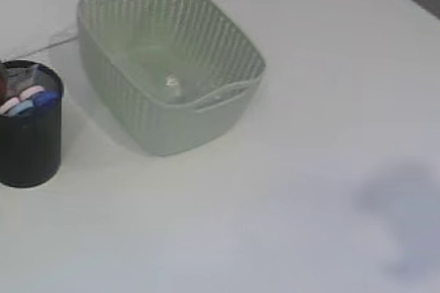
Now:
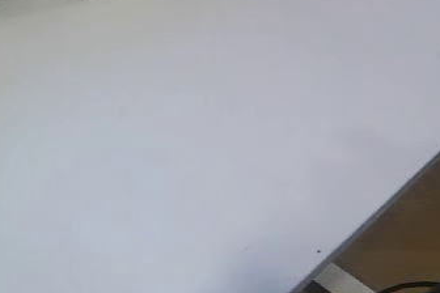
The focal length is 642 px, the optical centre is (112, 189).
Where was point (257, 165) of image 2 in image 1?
out of view
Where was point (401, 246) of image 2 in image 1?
out of view
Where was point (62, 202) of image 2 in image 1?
out of view
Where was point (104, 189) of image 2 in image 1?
out of view
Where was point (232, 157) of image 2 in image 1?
out of view
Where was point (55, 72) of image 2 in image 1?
[113, 242]
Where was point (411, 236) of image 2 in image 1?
out of view
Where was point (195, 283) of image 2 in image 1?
out of view
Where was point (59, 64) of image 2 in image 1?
[118, 234]
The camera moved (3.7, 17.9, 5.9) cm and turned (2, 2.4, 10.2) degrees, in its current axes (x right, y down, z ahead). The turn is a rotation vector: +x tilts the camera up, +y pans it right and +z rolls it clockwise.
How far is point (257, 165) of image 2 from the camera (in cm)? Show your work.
Same point in image 1: out of view, so can't triangulate
Estimated depth ≈ 49.0 cm
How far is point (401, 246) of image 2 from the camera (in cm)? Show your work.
Same point in image 1: out of view, so can't triangulate
Estimated depth ≈ 139.1 cm
